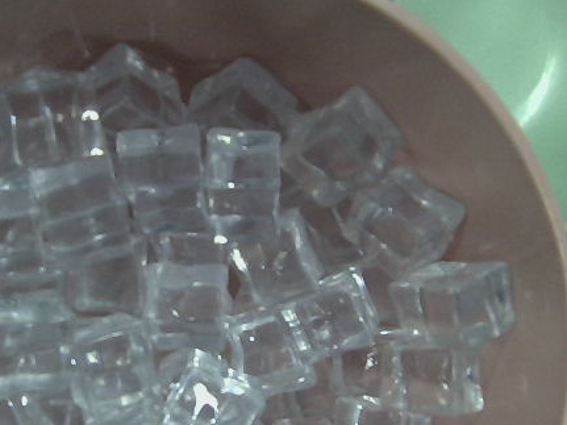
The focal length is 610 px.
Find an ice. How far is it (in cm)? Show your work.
Location: (340, 146)
Edge pixels: (292, 174), (389, 117)
Size in pixels = √((389 - 292)² + (174 - 117)²) = 113 px
Physical size ≈ 2.9 cm
Depth = focal length · physical size / size in pixels = 610 · 2.9 / 113 = 15.7 cm
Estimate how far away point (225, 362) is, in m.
0.182
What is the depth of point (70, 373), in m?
0.164
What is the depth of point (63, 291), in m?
0.165
